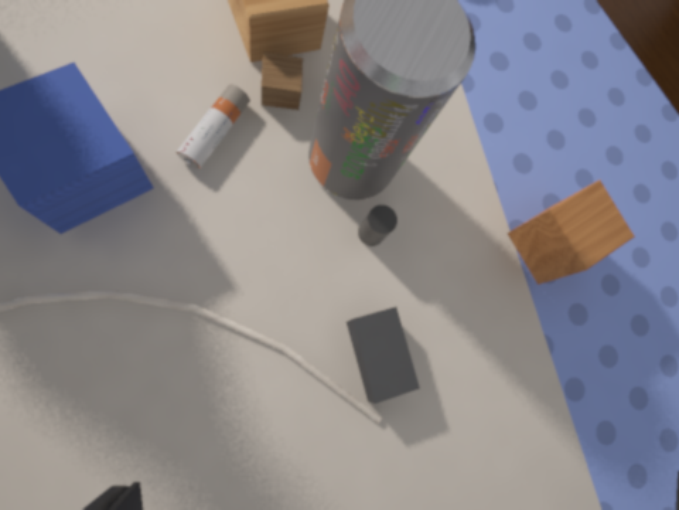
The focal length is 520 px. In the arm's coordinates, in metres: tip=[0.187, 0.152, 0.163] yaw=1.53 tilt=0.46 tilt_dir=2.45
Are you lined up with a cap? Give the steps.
Cap: pixel (376, 225)
Going straight down, the gripper lands at: (313, 416)
Gap right in the image ≈ 0.028 m
Gap up in the image ≈ 0.100 m
Image right, in the arm's axes = (cos(yaw), sin(yaw)) = (cos(1.53), sin(1.53)) = (0.041, 0.999)
Image up, in the arm's axes = (-sin(yaw), cos(yaw)) = (-0.999, 0.041)
Move = gap right × image right + gap up × image up = 0.028 × (0.041, 0.999) + 0.100 × (-0.999, 0.041) = (-0.099, 0.032) m
Goal = tip + move = (0.187, 0.152) + (-0.099, 0.032) = (0.088, 0.184) m
Distance to move = √((-0.099)² + 0.032²) = 0.104 m
Lined up (within 0.02 m)? 0.104 ≥ 0.02, so no
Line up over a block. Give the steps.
Block: pixel (382, 354)
Going straight down, the gripper lands at: (313, 416)
Gap right in the image ≈ 0.034 m
Gap up in the image ≈ 0.031 m
Image right, in the arm's axes = (cos(yaw), sin(yaw)) = (cos(1.53), sin(1.53)) = (0.041, 0.999)
Image up, in the arm's axes = (-sin(yaw), cos(yaw)) = (-0.999, 0.041)
Move = gap right × image right + gap up × image up = 0.034 × (0.041, 0.999) + 0.031 × (-0.999, 0.041) = (-0.030, 0.035) m
Goal = tip + move = (0.187, 0.152) + (-0.030, 0.035) = (0.157, 0.187) m
Distance to move = √((-0.030)² + 0.035²) = 0.046 m
Lined up already (within 0.02 m)? 0.046 ≥ 0.02, so no
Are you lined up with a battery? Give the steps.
Battery: pixel (214, 126)
Going straight down, the gripper lands at: (313, 416)
Gap right in the image ≈ -0.058 m
Gap up in the image ≈ 0.155 m
Image right, in the arm's axes = (cos(yaw), sin(yaw)) = (cos(1.53), sin(1.53)) = (0.041, 0.999)
Image up, in the arm's axes = (-sin(yaw), cos(yaw)) = (-0.999, 0.041)
Move = gap right × image right + gap up × image up = -0.058 × (0.041, 0.999) + 0.155 × (-0.999, 0.041) = (-0.157, -0.052) m
Goal = tip + move = (0.187, 0.152) + (-0.157, -0.052) = (0.030, 0.100) m
Distance to move = √((-0.157)² + (-0.052)²) = 0.165 m
Lined up (within 0.02 m)? 0.165 ≥ 0.02, so no
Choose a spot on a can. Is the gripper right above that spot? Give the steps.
Can: pixel (385, 88)
Going straight down, the gripper lands at: (313, 416)
Gap right in the image ≈ 0.010 m
Gap up in the image ≈ 0.125 m
Image right, in the arm's axes = (cos(yaw), sin(yaw)) = (cos(1.53), sin(1.53)) = (0.041, 0.999)
Image up, in the arm's axes = (-sin(yaw), cos(yaw)) = (-0.999, 0.041)
Move = gap right × image right + gap up × image up = 0.010 × (0.041, 0.999) + 0.125 × (-0.999, 0.041) = (-0.124, 0.015) m
Goal = tip + move = (0.187, 0.152) + (-0.124, 0.015) = (0.063, 0.167) m
Distance to move = √((-0.124)² + 0.015²) = 0.125 m
Lined up (within 0.02 m)? 0.125 ≥ 0.02, so no
